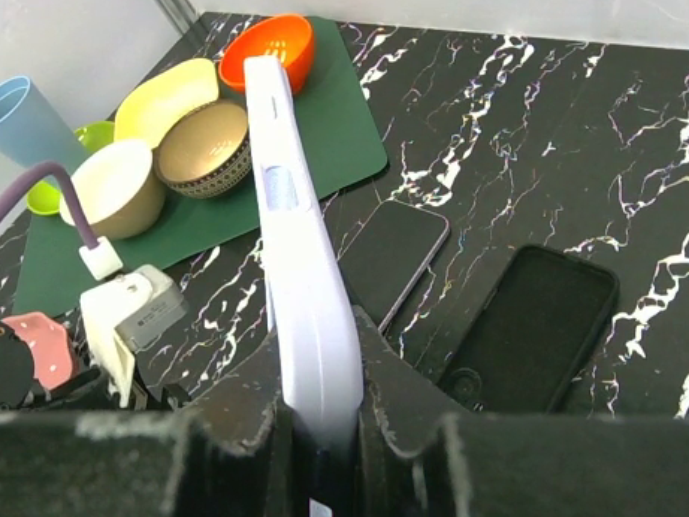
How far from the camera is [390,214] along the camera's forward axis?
50.9 centimetres

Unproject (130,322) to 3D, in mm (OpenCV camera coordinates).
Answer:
(-117, 35, 318)

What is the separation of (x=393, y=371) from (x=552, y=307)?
1.112 feet

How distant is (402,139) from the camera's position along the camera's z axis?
0.561 m

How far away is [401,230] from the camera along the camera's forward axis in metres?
0.493

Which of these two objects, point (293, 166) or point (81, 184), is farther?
point (81, 184)

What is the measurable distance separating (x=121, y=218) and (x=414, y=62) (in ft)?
1.129

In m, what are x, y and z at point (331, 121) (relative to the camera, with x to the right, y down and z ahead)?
(-0.014, -0.144, 0.613)

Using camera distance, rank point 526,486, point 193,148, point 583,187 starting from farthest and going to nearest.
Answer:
point 193,148 > point 583,187 > point 526,486

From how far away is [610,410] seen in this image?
0.365 meters

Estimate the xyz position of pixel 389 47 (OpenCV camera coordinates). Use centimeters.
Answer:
(5.0, -23.7, 64.9)

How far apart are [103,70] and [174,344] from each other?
1.630 ft

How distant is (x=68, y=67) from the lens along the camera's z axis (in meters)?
0.785

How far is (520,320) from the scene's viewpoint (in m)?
0.414

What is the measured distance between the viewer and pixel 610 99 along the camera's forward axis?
0.494 meters

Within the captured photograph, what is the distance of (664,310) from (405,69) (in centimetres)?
36.0

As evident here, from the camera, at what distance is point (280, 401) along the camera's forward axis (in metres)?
0.088

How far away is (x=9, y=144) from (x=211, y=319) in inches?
13.12

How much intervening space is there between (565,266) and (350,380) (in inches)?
14.57

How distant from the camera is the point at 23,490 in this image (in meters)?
0.032

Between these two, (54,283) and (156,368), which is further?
(54,283)

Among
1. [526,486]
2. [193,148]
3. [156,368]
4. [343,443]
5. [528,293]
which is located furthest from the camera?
[193,148]

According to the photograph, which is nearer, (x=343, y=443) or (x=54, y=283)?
(x=343, y=443)
